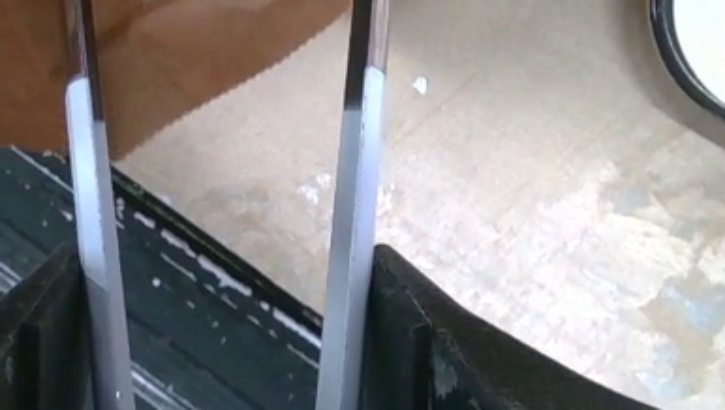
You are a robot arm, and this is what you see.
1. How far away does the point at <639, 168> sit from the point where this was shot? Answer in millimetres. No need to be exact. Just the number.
294
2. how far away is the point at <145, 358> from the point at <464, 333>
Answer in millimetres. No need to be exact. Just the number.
260
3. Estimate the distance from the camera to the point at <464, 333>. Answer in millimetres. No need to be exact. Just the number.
104
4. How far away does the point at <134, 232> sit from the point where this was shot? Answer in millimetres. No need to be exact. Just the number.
325
